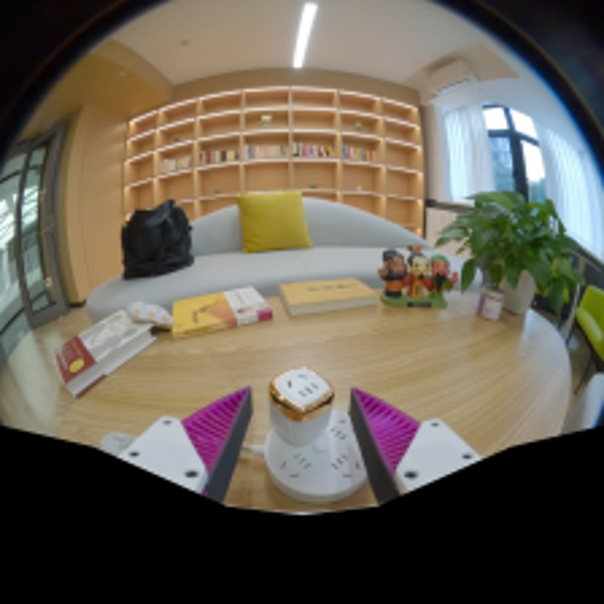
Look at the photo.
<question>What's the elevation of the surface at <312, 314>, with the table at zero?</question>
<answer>0.000 metres</answer>
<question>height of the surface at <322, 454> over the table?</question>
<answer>0.033 metres</answer>
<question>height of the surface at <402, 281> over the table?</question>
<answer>0.053 metres</answer>
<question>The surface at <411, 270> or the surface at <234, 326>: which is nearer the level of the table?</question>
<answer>the surface at <234, 326></answer>
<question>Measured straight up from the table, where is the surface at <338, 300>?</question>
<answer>0.022 metres</answer>
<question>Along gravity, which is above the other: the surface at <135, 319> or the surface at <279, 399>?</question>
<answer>the surface at <279, 399></answer>
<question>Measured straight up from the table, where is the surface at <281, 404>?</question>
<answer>0.086 metres</answer>
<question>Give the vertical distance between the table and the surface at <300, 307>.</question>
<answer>0.016 metres</answer>
